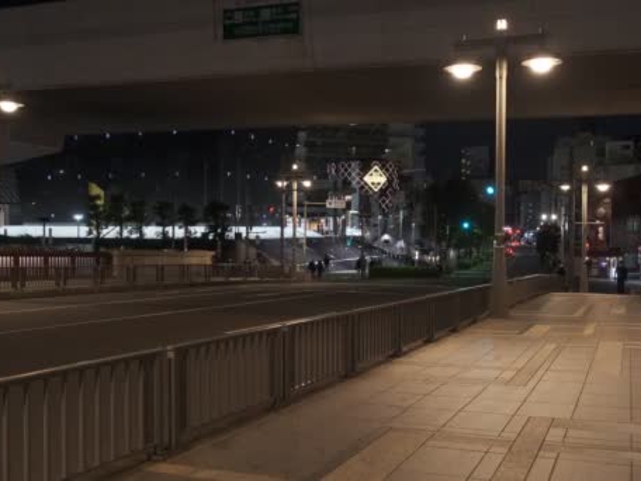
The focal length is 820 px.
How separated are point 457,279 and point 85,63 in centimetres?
3550

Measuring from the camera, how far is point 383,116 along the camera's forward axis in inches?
1586

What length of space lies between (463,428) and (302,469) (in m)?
2.21

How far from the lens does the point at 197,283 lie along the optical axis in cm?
3831

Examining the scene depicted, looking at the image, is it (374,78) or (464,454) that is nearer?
(464,454)

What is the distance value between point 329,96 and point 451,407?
26864mm

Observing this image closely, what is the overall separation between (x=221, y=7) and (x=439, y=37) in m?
8.03

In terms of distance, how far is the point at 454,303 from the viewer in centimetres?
1741

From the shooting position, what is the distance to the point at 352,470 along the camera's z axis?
21.9ft

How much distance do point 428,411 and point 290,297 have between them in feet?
70.7

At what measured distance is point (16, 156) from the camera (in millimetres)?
43679

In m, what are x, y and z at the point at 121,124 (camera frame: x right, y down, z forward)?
(-10.92, -6.37, 44.93)

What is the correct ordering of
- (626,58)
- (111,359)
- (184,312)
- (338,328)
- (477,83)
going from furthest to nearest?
(477,83) > (626,58) > (184,312) > (338,328) > (111,359)

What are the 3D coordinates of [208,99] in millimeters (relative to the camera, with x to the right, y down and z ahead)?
(-4898, -6193, 35839)

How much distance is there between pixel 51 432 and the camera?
561 cm

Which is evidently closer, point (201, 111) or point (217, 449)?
point (217, 449)

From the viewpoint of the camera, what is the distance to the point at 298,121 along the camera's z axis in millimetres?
42444

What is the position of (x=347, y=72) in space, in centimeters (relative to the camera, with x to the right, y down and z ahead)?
(100, -612, 2978)

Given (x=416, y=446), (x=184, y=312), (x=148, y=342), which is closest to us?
(x=416, y=446)

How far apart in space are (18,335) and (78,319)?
3.58 m

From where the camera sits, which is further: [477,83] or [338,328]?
[477,83]

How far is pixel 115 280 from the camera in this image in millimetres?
34420

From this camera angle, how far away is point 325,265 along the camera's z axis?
71436 mm
